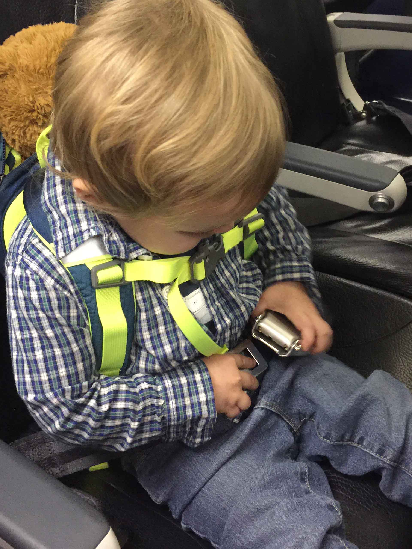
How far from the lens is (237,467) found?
2.17 feet

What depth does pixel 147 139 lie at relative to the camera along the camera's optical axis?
0.45 metres

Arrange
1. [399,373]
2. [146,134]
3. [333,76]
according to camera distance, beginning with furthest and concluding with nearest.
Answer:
[333,76] → [399,373] → [146,134]

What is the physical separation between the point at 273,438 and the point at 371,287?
14.2 inches

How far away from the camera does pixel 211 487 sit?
2.14ft

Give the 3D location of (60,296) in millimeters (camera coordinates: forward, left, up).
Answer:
(557, 160, -24)

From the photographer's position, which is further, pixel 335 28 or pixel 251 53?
pixel 335 28

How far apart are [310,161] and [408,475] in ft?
1.68

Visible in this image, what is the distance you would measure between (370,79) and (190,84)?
4.61 feet

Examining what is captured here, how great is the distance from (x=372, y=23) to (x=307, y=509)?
1.11 m

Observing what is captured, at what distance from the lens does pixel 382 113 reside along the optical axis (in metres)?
1.29

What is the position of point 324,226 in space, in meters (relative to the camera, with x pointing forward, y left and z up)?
(1.06, -0.25, 0.10)

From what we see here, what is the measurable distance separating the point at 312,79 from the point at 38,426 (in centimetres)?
95

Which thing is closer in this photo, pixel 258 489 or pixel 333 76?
pixel 258 489

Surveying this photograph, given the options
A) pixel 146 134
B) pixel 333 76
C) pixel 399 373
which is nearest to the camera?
pixel 146 134

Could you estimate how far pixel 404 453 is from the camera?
0.66 m

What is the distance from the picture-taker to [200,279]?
2.17 ft

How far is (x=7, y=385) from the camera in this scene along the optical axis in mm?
721

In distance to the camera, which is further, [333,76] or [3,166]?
[333,76]

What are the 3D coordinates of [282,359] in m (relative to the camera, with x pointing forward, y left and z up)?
(0.79, -0.12, -0.13)

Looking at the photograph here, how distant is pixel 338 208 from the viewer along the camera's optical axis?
3.45ft

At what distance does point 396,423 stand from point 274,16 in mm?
844

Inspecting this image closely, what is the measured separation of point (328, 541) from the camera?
579 millimetres
